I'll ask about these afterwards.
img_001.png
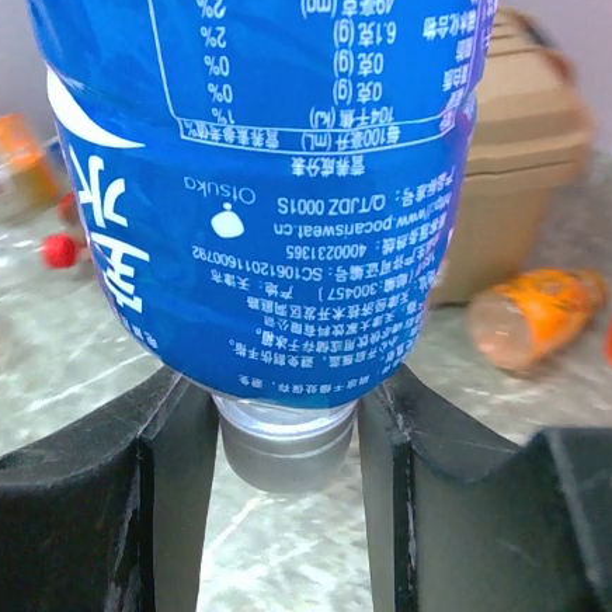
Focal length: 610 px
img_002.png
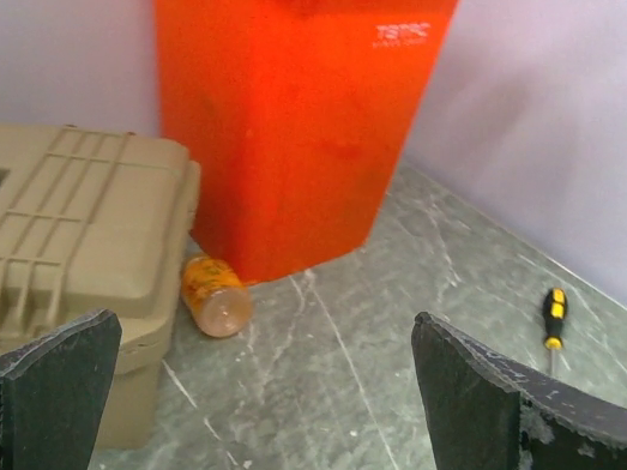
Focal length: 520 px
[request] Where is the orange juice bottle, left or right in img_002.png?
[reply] Left.
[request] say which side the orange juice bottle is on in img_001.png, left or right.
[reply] Right.
